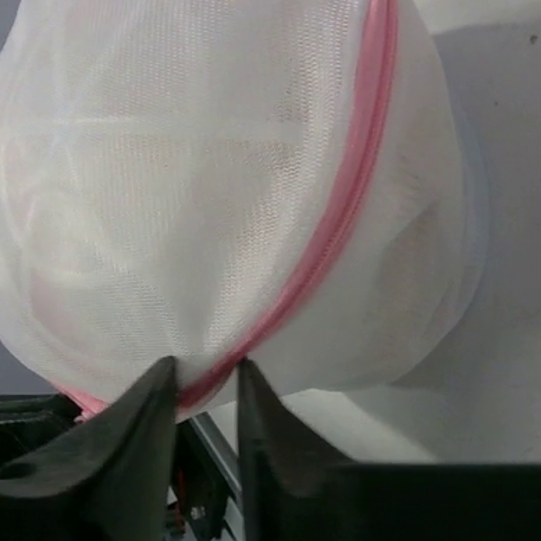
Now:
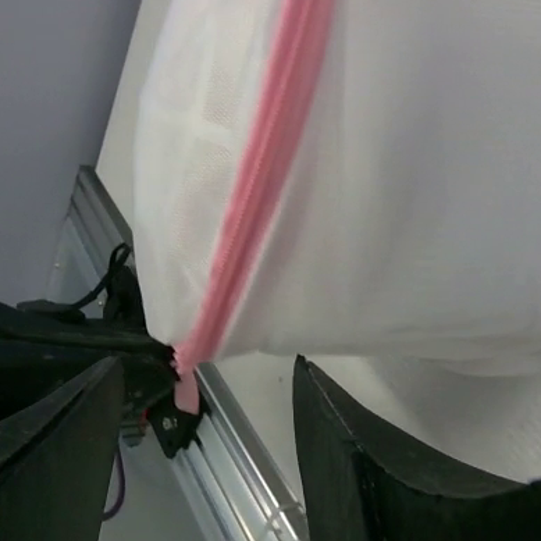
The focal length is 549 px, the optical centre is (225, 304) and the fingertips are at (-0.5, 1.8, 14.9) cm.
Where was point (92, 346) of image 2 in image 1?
[3, 411]
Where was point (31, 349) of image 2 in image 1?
out of view
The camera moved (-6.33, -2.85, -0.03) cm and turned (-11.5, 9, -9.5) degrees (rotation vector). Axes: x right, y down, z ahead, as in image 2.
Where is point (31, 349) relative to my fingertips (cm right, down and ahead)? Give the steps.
Match in image 1: out of view, so can't triangulate
Estimated depth ~ 18.4 cm
Right of the camera = (x - centre x) * depth / focal length = (31 - 225) * 18.4 / 549 = -6.5 cm
Down from the camera = (y - centre y) * depth / focal length = (349 - 304) * 18.4 / 549 = 1.5 cm
From the fingertips = (right, down, depth) - fingertips = (-6.5, 1.5, 18.4) - (-0.5, 1.8, 14.9) = (-6.0, -0.3, 3.5) cm
If I closed now, would that point be between the fingertips? no
